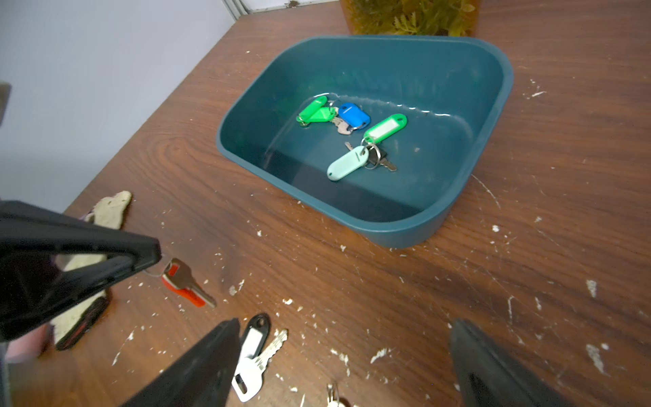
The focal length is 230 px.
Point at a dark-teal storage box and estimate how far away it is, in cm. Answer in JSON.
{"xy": [388, 232], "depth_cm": 13.4}
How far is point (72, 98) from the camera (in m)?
0.438
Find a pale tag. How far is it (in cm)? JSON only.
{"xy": [347, 163], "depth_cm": 24.3}
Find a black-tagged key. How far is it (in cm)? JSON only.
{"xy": [255, 347], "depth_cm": 19.2}
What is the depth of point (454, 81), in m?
0.201
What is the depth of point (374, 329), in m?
0.170
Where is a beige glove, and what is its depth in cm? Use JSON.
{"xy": [109, 207], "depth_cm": 37.5}
